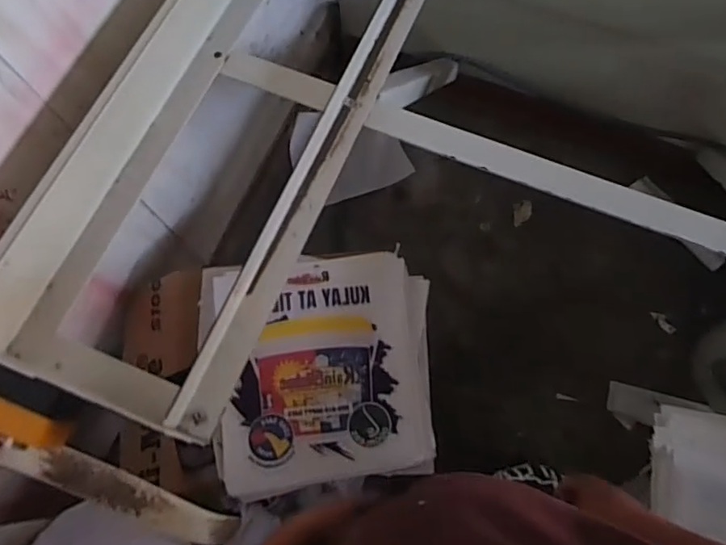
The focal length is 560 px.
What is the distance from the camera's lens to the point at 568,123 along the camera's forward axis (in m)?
1.686

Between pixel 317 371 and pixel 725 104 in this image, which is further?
pixel 725 104

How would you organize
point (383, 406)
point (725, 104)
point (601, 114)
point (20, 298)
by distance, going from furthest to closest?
point (601, 114) → point (725, 104) → point (383, 406) → point (20, 298)

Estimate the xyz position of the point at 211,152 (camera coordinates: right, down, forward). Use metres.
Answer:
(-0.333, -0.265, 1.239)

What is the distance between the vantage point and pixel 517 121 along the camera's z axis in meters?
1.767

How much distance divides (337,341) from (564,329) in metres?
0.735

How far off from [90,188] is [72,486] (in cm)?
41.8

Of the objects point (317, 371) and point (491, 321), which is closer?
point (317, 371)

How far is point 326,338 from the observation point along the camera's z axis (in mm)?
1013

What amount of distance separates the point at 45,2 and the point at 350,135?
1.415 ft

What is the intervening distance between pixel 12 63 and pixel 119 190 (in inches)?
7.87

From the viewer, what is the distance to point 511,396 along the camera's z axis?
1.424 meters

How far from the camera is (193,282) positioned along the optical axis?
109.3 cm

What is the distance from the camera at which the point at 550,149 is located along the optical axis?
1760 millimetres

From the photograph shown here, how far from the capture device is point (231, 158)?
1334 millimetres

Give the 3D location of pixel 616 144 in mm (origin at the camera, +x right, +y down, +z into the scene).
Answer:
(751, -377, 1624)

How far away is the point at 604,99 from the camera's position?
1.571 meters

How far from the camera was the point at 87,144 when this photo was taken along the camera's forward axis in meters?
0.733

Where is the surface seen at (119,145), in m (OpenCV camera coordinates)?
(-0.334, -0.175, 0.780)

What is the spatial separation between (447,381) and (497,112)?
0.878m

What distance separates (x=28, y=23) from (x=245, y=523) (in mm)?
792

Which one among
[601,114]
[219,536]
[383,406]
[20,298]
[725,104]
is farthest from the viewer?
[601,114]

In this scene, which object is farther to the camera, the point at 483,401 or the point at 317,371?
the point at 483,401
